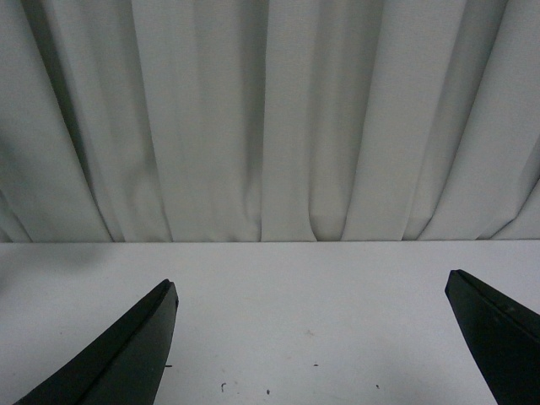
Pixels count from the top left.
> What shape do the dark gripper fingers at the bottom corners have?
They look like tapered wedges that narrow to a blunt tip.
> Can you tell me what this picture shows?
Two dark gripper fingers reach over a bare white surface with a few small dark marks, and a pale pleated curtain hangs behind it.
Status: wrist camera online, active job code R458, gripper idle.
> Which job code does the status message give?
The active job code is R458.
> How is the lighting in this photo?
Soft and fairly even
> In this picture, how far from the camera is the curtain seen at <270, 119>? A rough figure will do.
40 centimeters
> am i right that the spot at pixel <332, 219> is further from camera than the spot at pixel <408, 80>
yes
